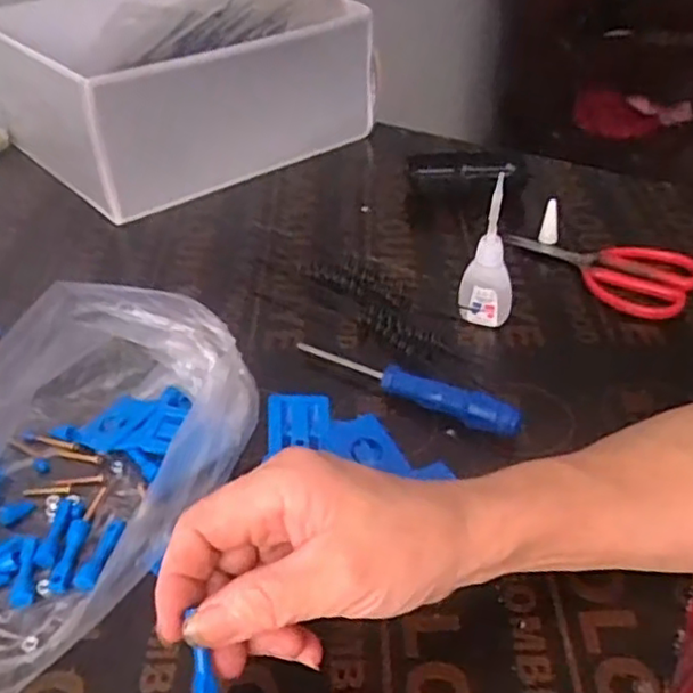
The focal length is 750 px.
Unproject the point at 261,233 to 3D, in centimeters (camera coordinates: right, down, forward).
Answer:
(-7.1, -9.5, 63.2)

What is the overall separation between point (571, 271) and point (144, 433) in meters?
0.331

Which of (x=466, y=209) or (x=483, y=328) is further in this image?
(x=466, y=209)

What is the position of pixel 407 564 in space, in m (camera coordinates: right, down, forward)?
(0.022, 0.080, 0.274)

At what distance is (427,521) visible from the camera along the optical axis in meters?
0.283

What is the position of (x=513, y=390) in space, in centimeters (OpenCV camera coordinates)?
(10.5, 2.8, 46.8)

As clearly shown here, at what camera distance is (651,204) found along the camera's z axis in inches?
25.25

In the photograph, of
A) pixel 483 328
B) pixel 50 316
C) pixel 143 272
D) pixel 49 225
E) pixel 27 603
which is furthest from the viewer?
pixel 49 225

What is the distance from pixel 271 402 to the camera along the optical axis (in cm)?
43.4

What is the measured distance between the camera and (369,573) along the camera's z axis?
0.270m

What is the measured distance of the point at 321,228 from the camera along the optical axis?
629mm

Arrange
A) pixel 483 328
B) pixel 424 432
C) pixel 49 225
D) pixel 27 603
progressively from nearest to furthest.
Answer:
pixel 27 603 → pixel 424 432 → pixel 483 328 → pixel 49 225

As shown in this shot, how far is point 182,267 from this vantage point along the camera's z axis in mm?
589

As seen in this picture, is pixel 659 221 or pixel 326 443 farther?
pixel 659 221

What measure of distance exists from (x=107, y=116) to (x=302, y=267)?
19.1cm

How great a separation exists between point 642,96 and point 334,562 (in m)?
1.895

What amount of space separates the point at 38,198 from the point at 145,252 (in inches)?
6.22

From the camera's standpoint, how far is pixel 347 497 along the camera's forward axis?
28.1cm

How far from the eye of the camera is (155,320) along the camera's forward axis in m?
0.432

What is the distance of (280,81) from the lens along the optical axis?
26.56 inches

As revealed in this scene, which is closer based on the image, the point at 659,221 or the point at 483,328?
the point at 483,328

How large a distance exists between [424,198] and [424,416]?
0.274 metres

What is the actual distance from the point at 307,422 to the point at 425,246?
23.7 cm
